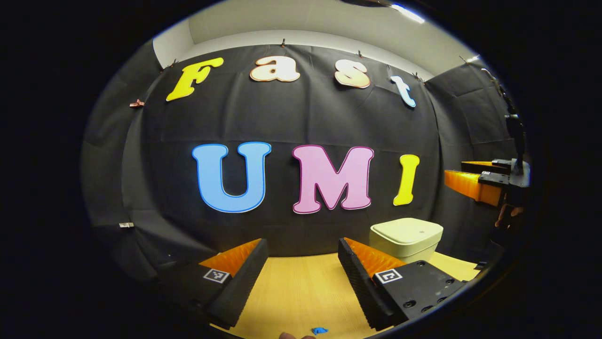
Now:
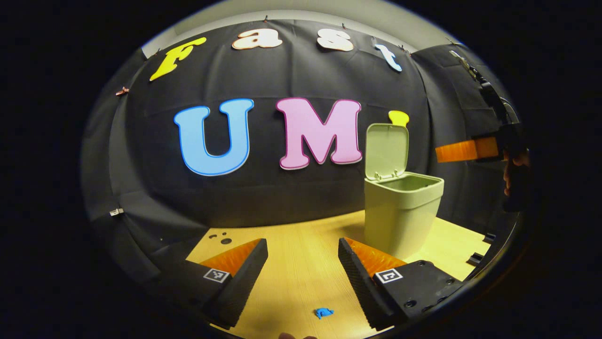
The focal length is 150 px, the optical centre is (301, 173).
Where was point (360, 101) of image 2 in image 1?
[373, 147]
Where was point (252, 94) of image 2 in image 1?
[270, 138]
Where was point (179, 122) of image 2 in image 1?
[198, 156]
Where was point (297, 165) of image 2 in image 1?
[309, 210]
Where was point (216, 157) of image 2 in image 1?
[232, 196]
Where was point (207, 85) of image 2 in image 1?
[225, 120]
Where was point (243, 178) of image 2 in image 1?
[257, 218]
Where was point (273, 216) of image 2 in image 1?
[282, 251]
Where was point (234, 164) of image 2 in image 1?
[250, 205]
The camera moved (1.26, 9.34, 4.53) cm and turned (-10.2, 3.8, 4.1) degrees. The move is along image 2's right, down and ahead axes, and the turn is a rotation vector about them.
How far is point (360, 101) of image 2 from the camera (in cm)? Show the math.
Match in image 1: (373, 147)
Lens distortion: too large to triangulate
Depth ≈ 57.3 cm
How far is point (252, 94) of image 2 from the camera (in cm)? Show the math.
Match in image 1: (270, 138)
Lens distortion: too large to triangulate
Depth ≈ 46.5 cm
